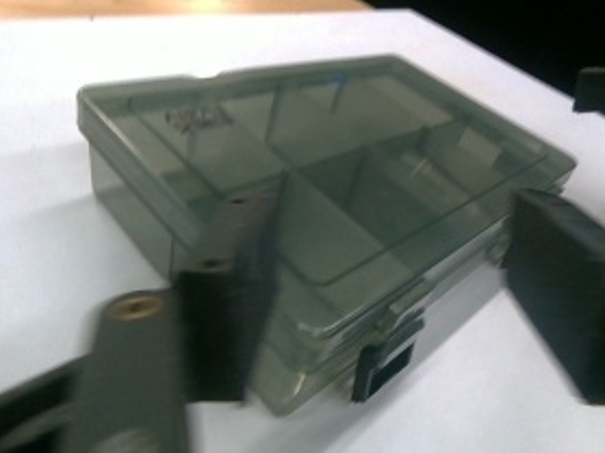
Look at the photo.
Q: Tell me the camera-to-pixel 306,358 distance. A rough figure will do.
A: Its depth is about 12 cm.
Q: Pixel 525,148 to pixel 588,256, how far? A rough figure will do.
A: 19 cm
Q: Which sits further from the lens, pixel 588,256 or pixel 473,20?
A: Pixel 473,20 lies farther out.
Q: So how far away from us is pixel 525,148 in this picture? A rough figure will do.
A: 24 cm or so.
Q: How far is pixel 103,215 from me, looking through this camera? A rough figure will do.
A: 20 cm.
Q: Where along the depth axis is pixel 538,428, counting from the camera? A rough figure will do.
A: The depth is 17 cm.
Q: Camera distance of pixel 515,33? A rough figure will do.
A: Depth: 105 cm.
